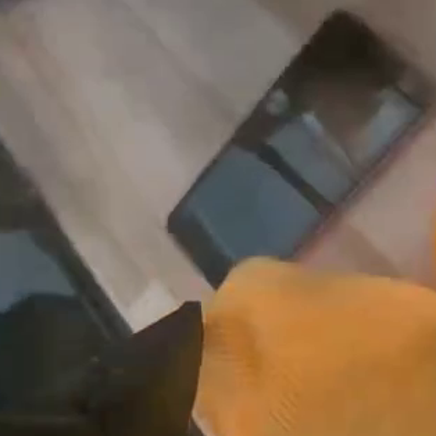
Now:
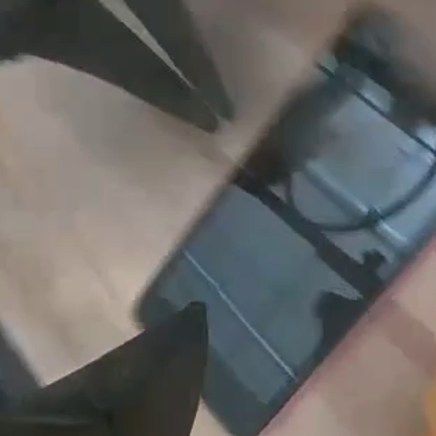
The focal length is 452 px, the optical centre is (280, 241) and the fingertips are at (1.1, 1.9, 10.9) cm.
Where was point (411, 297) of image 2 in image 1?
[360, 220]
